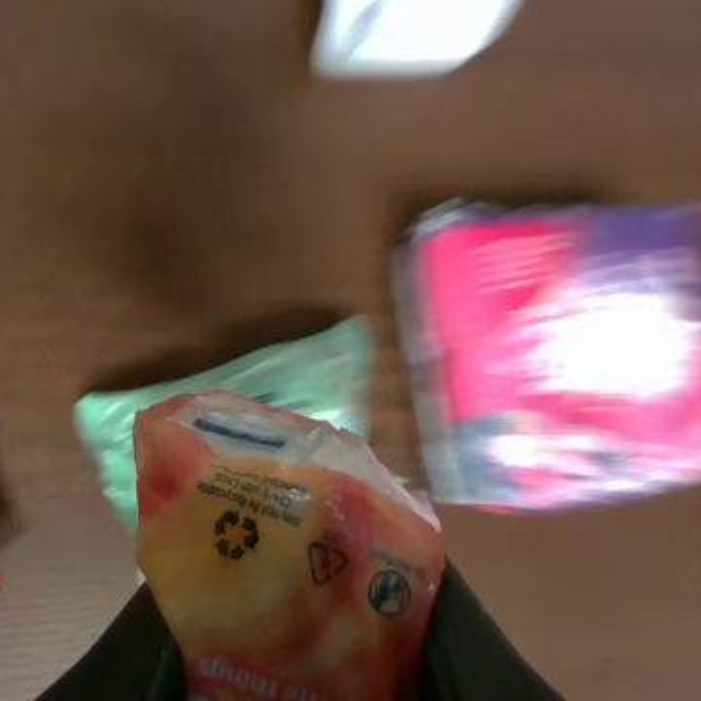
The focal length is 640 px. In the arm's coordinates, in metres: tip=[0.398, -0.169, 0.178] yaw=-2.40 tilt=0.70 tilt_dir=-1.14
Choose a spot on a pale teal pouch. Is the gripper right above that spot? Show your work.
Pale teal pouch: at (308, 376)
Where the gripper would land: (286, 575)
Error right in the image ≈ 0.044 m
Error up in the image ≈ 0.056 m
Image right, in the arm's axes = (cos(yaw), sin(yaw)) = (cos(-2.40), sin(-2.40)) = (-0.737, -0.675)
Image up, in the arm's axes = (-sin(yaw), cos(yaw)) = (0.675, -0.737)
Move = error right × image right + error up × image up = 0.044 × (-0.737, -0.675) + 0.056 × (0.675, -0.737) = (0.005, -0.071) m
Target = tip + move = (0.398, -0.169) + (0.005, -0.071) = (0.403, -0.240) m
Length of the move = √(0.005² + (-0.071)²) = 0.071 m
Lined up (within 0.02 m)? 0.071 ≥ 0.02, so no
